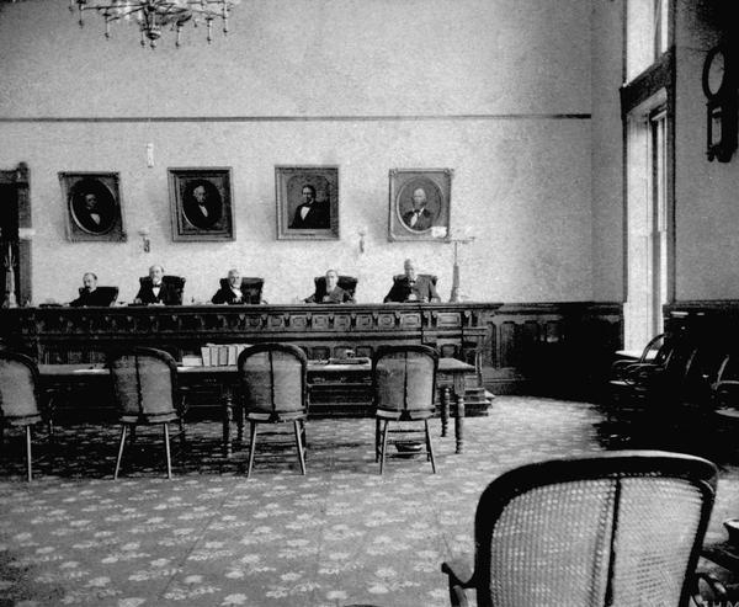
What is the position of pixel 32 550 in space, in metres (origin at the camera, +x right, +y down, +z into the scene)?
(-1.82, 1.34, 3.85)

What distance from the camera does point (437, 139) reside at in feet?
35.1

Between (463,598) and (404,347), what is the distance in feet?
11.8

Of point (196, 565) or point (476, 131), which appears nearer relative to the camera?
point (196, 565)

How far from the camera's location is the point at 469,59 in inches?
420

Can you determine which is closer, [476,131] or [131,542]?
[131,542]

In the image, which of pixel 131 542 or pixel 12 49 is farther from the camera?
pixel 12 49

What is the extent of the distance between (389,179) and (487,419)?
4215mm

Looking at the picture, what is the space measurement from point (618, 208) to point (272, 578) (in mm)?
7895

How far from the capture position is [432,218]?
10.7 metres

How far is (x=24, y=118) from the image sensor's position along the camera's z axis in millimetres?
10562

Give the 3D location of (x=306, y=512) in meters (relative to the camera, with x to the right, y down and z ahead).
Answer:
(-0.40, 1.32, 4.49)

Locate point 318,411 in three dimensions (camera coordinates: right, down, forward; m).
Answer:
(-0.59, 1.24, 8.15)

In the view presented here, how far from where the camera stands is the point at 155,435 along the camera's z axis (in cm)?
716

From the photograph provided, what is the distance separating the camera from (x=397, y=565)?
3.56 m

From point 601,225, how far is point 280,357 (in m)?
6.65

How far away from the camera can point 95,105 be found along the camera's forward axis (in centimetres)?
1058

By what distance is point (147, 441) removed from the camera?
6.87 metres

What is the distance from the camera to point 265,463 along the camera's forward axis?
586 cm

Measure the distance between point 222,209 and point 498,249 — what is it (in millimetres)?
4181

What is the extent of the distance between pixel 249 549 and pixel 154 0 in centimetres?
537

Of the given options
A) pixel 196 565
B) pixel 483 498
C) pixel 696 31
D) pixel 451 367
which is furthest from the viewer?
pixel 696 31

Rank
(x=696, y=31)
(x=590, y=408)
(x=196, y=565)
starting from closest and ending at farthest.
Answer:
(x=196, y=565) < (x=696, y=31) < (x=590, y=408)
